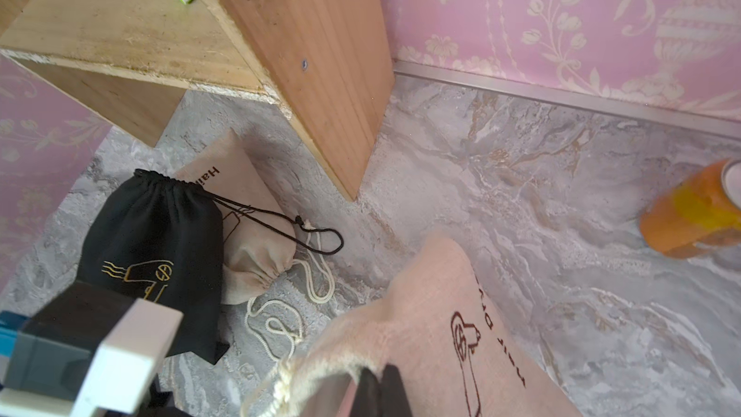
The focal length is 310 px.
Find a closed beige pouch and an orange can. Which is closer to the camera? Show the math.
Closed beige pouch: at (250, 228), depth ~ 38.7 cm
Orange can: at (722, 209), depth ~ 25.7 cm
Compare the depths: 25.7 < 38.7
Closer: orange can
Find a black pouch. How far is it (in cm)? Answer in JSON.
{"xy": [155, 253], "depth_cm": 35.1}
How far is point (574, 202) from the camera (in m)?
0.385
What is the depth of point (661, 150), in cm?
38.6
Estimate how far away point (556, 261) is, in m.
0.366
